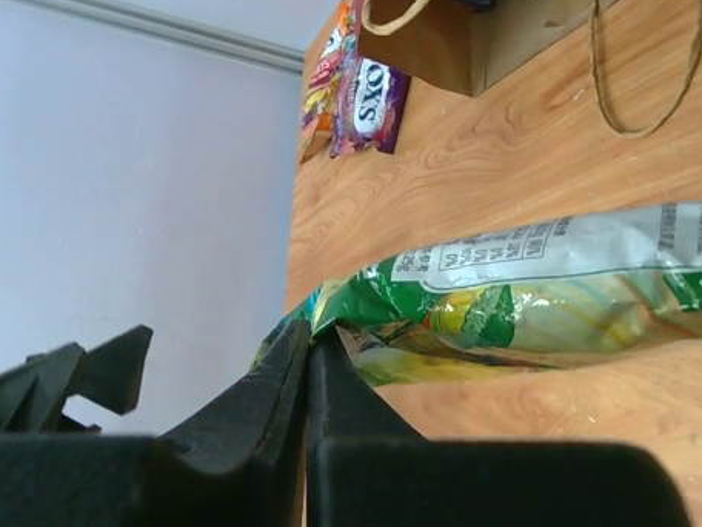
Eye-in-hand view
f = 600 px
For this image, is the camera closer to the spot at pixel <213, 356> or not, when compared with the spot at pixel <696, 270>?
(1) No
(2) Yes
1

how much further is the spot at pixel <308, 51> than the spot at pixel <354, 113> from the cam
(1) 91 centimetres
(2) 58 centimetres
(3) 143 centimetres
(4) 37 centimetres
4

What's the camera depth reading for the spot at pixel <322, 174>?
(1) 47 centimetres
(2) 226 centimetres
(3) 79 centimetres
(4) 134 centimetres
3

What is the depth value of the spot at pixel <85, 224>?
(1) 242 centimetres
(2) 170 centimetres
(3) 84 centimetres
(4) 119 centimetres
3

Distance of the spot at pixel <213, 356> relative to the spot at pixel <85, 224>?
(1) 41 centimetres
(2) 26 centimetres
(3) 65 centimetres
2

the depth at the spot at pixel <143, 116>?
(1) 90 centimetres
(2) 365 centimetres
(3) 181 centimetres
1

What is the distance between the spot at pixel <696, 270> and the spot at pixel <143, 116>, measured point to point?
(1) 196 centimetres
(2) 91 centimetres
(3) 421 centimetres
(4) 42 centimetres
2

